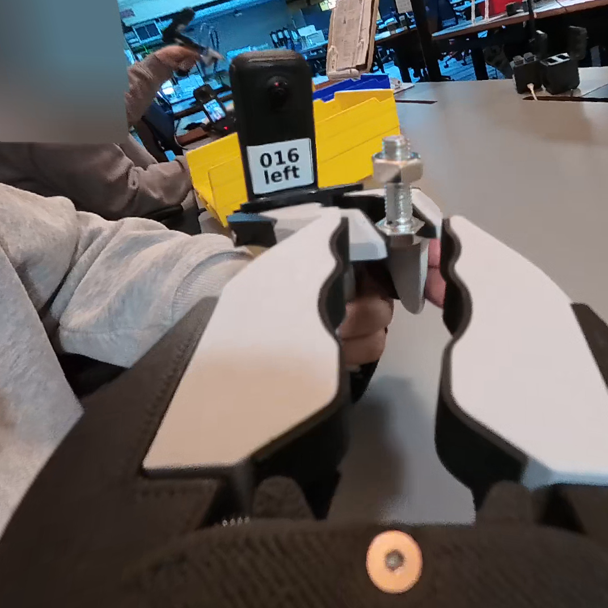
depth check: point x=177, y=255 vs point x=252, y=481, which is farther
Point x=177, y=255
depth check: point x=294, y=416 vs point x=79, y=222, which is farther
Point x=79, y=222
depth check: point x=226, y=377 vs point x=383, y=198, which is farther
Point x=383, y=198
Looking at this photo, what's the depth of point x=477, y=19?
100.5 in
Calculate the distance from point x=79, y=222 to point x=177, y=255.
4.1 in
